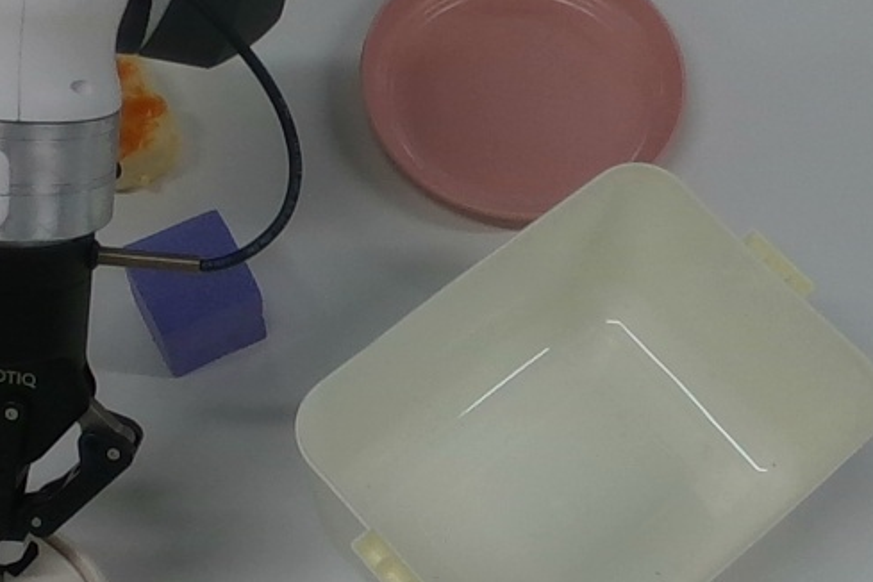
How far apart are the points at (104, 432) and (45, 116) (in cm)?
14.5
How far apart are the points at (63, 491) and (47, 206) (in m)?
0.133
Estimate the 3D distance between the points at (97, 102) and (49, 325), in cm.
9.1
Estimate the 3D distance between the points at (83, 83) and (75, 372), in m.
0.125
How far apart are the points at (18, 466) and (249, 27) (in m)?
0.215
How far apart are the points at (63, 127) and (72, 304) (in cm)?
7.8
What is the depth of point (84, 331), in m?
0.656
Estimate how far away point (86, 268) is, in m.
0.651
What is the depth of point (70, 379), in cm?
65.5
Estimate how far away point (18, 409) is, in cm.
65.1
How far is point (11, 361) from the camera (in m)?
0.627
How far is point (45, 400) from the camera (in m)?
0.658
